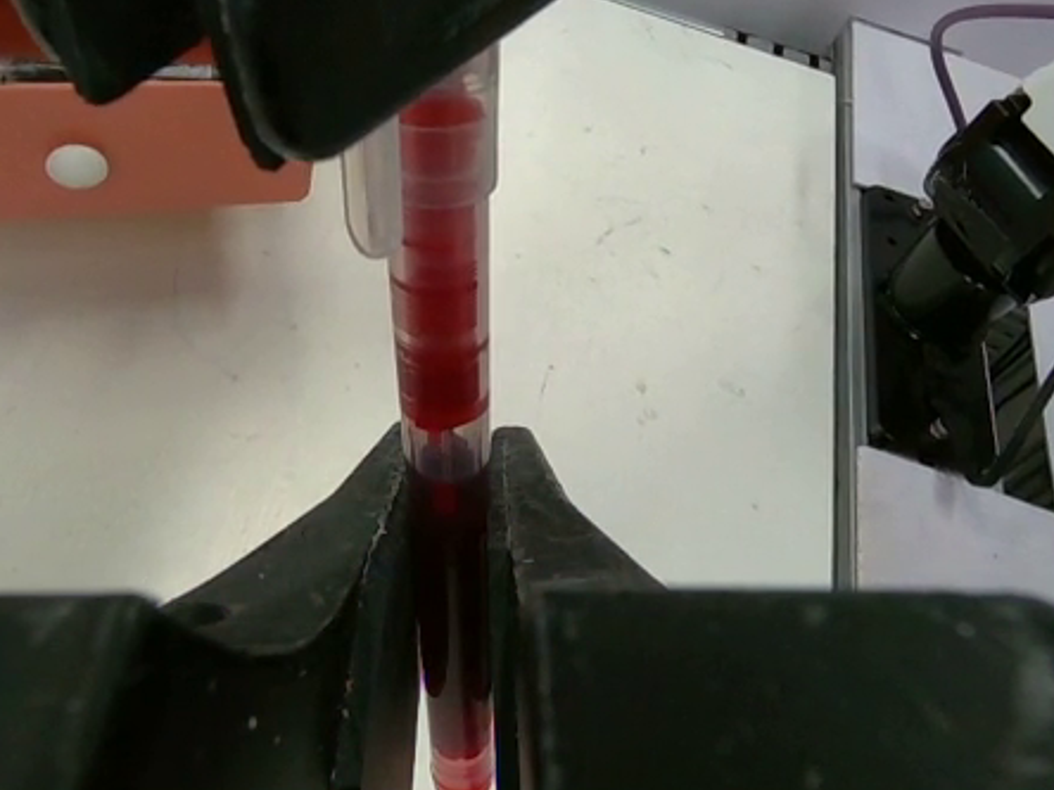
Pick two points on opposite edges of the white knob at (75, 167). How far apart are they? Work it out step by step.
Real span ≈ 2.2 cm
Edge pixels: (46, 167), (108, 167)
Span in pixels = 108 - 46 = 62 px
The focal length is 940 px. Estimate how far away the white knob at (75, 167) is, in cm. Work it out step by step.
Depth = focal length · real span / span in pixels = 940 · 2.2 / 62 = 33.4 cm
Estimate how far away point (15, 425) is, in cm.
39.9
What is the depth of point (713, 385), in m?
0.494
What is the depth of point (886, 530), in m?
0.462
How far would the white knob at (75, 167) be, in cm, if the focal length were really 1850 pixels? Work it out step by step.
Depth = focal length · real span / span in pixels = 1850 · 2.2 / 62 = 65.6 cm
